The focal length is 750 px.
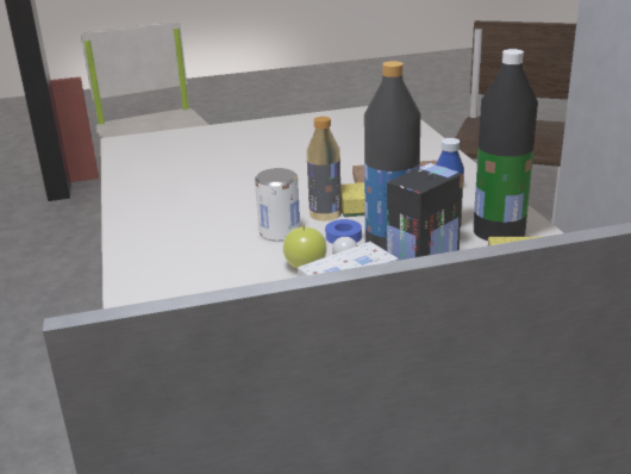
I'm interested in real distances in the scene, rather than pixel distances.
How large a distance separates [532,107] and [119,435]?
31.61 inches

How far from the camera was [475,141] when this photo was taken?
9.433 feet

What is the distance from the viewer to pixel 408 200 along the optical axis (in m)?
1.086

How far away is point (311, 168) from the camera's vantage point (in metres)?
1.330

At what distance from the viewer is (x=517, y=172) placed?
1.209 m

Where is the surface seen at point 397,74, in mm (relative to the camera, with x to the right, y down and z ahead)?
(122, -243, 1121)

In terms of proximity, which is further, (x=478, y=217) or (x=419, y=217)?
(x=478, y=217)

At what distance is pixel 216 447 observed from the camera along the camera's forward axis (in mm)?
720

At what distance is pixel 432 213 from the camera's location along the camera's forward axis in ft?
3.606

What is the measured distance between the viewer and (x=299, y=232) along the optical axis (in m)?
1.188

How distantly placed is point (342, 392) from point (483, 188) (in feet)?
2.016

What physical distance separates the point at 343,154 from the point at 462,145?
4.209ft

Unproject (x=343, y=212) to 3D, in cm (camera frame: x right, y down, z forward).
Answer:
(5.1, -4.5, 137.6)

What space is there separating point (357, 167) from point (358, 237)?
274 mm

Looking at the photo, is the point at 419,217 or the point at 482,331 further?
the point at 419,217

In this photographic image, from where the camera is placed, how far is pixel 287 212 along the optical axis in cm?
127.9

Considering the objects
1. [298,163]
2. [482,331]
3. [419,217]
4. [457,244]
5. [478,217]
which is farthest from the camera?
[298,163]
